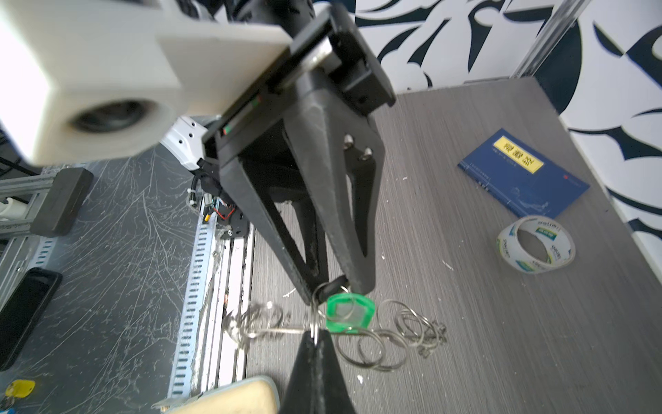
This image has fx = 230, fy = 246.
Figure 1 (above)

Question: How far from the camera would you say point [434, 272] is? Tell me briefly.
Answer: It's 16.8 in away.

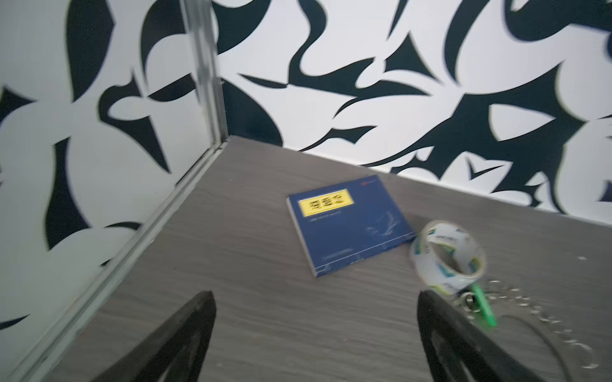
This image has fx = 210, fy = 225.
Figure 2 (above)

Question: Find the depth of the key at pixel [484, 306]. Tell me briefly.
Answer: Maybe 11.4 in.

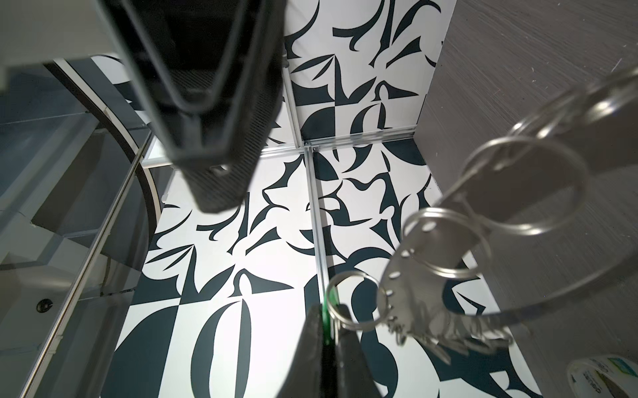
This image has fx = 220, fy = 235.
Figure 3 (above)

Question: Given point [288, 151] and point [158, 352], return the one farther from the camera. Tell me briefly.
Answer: That's point [288, 151].

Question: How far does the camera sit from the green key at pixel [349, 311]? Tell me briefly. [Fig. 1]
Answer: About 4.2 in from the camera.

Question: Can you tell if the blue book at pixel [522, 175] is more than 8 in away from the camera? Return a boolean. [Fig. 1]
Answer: true

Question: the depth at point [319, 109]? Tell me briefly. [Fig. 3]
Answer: Depth: 30.9 in.

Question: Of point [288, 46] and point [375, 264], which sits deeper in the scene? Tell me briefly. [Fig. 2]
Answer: The farther one is point [288, 46].

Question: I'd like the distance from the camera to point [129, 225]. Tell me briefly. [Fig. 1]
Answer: I'd estimate 20.8 in.

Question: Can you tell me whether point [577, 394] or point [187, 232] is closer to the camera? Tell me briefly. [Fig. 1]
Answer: Point [577, 394] is closest.

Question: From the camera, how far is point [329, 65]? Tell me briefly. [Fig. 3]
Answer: Somewhere near 26.7 in.

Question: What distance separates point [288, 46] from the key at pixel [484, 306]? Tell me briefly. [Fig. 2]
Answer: ~19.2 in

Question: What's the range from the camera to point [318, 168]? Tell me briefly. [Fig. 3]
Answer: About 33.3 in.

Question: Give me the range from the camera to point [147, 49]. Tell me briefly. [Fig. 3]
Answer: Close to 2.5 in.

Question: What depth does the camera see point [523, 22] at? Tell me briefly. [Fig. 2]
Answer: I'd estimate 12.7 in.

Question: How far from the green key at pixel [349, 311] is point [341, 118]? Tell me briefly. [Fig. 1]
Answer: Somewhere around 3.2 in.

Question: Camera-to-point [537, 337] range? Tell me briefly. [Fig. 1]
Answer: Approximately 14.7 in.

